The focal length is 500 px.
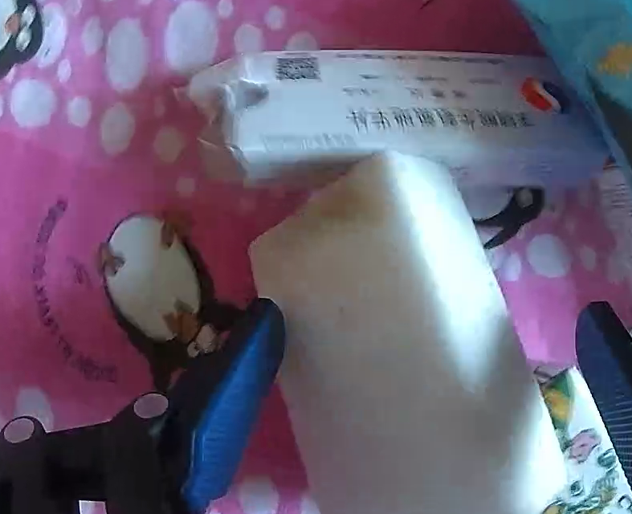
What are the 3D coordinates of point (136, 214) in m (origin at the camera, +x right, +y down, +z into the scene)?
(-0.056, -0.012, 0.147)

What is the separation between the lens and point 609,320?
9.1 centimetres

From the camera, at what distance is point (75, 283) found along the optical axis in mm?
142

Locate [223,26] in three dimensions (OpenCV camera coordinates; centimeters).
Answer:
(-3.3, -7.4, 15.0)

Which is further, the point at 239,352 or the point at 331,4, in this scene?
the point at 331,4

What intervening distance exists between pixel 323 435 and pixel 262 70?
9.7 cm

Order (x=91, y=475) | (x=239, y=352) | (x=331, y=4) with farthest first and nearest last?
(x=331, y=4) > (x=239, y=352) > (x=91, y=475)

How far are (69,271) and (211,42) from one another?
85 millimetres

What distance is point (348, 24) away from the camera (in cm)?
15.1

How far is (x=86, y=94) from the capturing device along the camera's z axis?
147 mm

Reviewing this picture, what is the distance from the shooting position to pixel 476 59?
13.6cm

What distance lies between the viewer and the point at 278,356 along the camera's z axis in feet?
0.381

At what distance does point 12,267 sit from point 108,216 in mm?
38

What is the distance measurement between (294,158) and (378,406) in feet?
0.207

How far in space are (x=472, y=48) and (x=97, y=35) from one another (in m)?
0.131

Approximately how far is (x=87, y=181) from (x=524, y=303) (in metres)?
0.154

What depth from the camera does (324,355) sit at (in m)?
0.119

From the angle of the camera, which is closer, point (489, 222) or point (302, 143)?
point (302, 143)

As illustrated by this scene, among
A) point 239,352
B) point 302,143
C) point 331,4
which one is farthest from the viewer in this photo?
point 331,4

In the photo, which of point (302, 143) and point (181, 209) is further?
point (181, 209)

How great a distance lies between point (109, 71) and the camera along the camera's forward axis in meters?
0.148

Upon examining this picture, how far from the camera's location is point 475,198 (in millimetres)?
166

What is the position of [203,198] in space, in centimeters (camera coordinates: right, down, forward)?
(-3.5, -1.7, 15.1)
